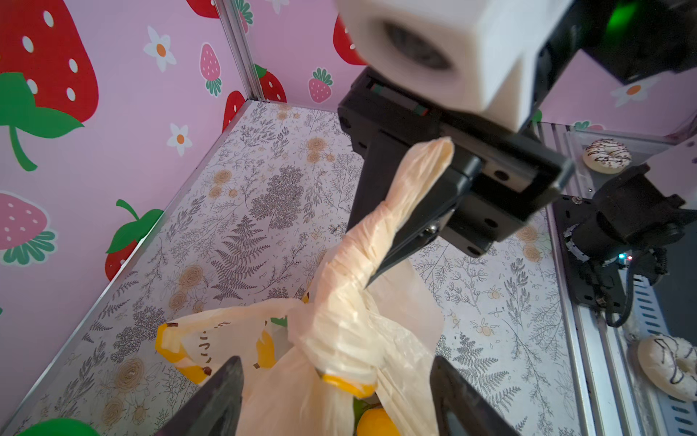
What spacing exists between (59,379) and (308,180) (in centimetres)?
48.7

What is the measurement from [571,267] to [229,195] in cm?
62.6

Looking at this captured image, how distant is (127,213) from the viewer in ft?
1.477

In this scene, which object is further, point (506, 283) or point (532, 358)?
point (506, 283)

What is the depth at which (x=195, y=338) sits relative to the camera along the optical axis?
0.158 metres

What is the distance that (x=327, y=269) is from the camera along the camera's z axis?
90 mm

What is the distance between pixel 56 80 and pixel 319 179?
1.319 ft

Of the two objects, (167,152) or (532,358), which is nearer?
(532,358)

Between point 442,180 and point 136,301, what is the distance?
50.6cm

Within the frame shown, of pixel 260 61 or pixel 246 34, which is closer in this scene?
pixel 246 34

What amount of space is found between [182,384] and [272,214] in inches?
11.21

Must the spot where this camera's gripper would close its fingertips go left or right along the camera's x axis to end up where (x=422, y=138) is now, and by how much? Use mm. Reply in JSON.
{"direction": "right", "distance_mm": 38}

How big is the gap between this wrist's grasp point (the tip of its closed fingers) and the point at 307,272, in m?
0.328

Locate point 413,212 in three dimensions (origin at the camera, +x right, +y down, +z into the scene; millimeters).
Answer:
(32, -6, 103)

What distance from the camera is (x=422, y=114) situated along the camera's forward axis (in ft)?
0.361

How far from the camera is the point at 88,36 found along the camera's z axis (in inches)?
13.94

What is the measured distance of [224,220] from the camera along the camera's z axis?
0.480 m

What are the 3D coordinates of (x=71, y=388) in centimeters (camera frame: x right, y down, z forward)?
(-38.4, 21.4, 34.8)

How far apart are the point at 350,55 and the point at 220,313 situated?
604 millimetres

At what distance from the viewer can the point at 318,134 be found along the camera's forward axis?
23.32 inches

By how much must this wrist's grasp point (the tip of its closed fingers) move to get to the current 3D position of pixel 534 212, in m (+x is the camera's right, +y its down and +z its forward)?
(0.086, -0.057, 0.011)

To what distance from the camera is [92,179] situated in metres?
0.390

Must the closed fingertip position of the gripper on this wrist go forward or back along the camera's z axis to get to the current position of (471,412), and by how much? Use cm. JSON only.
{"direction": "back", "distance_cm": 2.9}

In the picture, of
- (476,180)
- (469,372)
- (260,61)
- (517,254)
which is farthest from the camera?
(260,61)

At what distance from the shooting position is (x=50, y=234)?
0.354 meters

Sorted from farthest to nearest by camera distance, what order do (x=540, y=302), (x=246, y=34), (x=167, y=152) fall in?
(x=246, y=34)
(x=167, y=152)
(x=540, y=302)

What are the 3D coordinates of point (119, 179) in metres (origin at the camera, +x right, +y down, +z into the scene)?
(-0.384, -0.082, 0.429)
